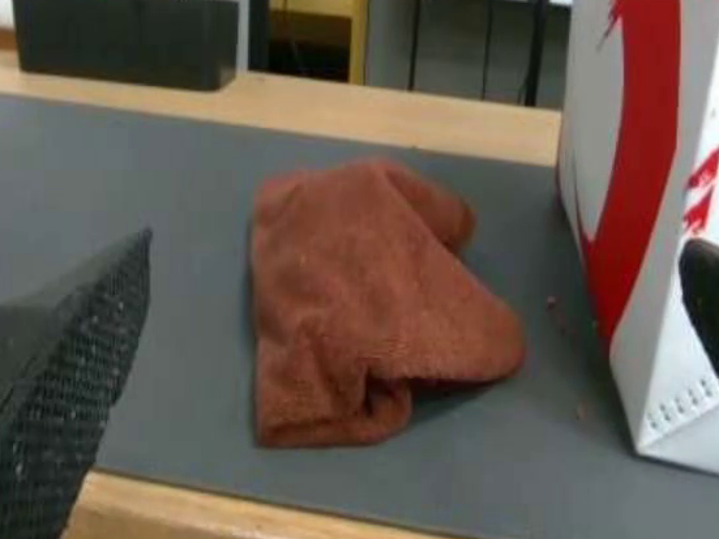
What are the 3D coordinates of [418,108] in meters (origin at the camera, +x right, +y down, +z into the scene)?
(0.067, -0.140, 0.728)

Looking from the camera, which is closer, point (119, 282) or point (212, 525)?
point (119, 282)

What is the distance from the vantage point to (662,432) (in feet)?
0.762

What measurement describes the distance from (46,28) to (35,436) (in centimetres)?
70.9

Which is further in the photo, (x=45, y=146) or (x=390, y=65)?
(x=390, y=65)

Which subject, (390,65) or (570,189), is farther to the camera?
(390,65)

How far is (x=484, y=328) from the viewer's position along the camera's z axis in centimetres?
25.4

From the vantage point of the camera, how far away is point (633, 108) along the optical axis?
0.870ft

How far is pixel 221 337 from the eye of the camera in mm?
282

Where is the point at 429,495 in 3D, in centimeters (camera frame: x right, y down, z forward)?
(2.3, 5.6, 21.4)

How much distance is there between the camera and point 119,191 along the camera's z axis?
41.8 centimetres

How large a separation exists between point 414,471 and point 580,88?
0.205 m

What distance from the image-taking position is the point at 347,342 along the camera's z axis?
0.222 meters

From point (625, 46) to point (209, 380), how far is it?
210 millimetres

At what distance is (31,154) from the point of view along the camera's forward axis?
46.8 cm

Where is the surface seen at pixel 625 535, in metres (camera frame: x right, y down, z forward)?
(0.085, 0.064, 0.206)

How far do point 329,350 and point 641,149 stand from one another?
0.142m

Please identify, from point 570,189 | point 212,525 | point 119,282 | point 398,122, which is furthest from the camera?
point 398,122

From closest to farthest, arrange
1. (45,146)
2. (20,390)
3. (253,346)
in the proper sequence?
(20,390)
(253,346)
(45,146)

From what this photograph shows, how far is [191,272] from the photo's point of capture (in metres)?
0.332

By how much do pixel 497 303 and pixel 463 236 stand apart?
0.085 metres

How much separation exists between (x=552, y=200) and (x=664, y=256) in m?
0.258

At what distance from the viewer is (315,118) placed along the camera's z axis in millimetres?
648
